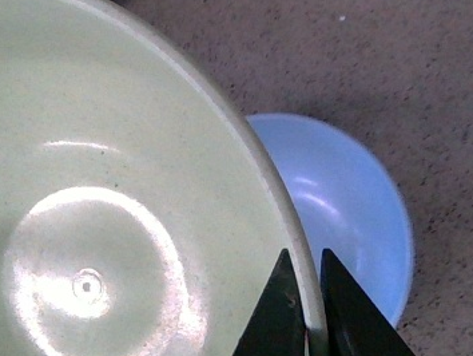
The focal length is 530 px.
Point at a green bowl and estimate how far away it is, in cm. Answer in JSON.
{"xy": [58, 221], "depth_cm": 14.6}
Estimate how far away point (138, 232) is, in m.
0.141
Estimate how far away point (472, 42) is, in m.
0.302
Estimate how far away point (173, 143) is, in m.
0.127
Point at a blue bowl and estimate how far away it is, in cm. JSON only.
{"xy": [349, 205], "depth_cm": 26.4}
